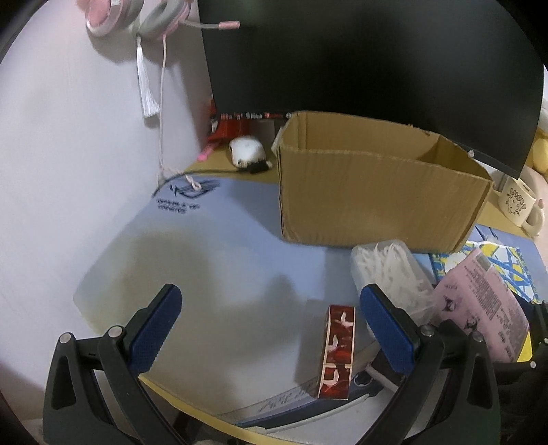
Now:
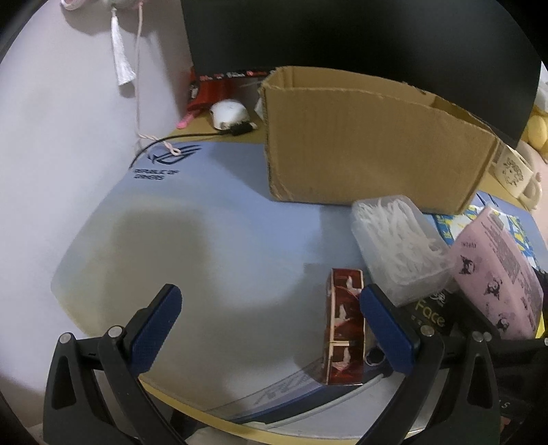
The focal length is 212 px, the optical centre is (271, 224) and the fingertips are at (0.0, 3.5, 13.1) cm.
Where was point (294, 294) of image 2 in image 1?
[296, 324]
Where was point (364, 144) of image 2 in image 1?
[364, 197]
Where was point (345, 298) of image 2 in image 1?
[339, 330]
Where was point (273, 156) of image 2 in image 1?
[285, 206]
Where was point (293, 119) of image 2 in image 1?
[303, 177]
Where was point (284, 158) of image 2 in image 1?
[294, 208]
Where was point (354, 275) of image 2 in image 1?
[348, 310]
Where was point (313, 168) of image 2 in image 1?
[320, 217]
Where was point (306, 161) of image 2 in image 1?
[313, 211]
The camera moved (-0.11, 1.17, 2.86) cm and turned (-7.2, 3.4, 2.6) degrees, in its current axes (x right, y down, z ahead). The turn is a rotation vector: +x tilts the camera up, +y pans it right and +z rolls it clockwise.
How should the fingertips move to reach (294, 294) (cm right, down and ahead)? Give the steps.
In image 1: (296, 324)
Lens distortion: small
Without the rotation = (296, 324) rotated by (7.2, -3.4, -2.6) degrees = (286, 292)
Parallax in x = 286 − 294 = -8 px, too small to triangulate
Depth ≈ 14.1 cm
Right of the camera ≈ 1.6 cm
Down from the camera ≈ 4.8 cm
From the fingertips = (right, down, depth) − fingertips = (1.6, 4.8, 14.1) − (0.0, 3.5, 13.1) = (1.6, 1.3, 1.0) cm
Between the fingers? maybe
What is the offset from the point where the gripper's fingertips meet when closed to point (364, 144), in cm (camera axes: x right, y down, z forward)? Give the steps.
In image 1: (364, 197)
Lens distortion: too large to triangulate
Depth ≈ 13.4 cm
Right of the camera ≈ 6.8 cm
Down from the camera ≈ -5.8 cm
From the fingertips = (right, down, depth) − fingertips = (6.8, -5.8, 13.4) − (0.0, 3.5, 13.1) = (6.8, -9.3, 0.3) cm
Between the fingers? no
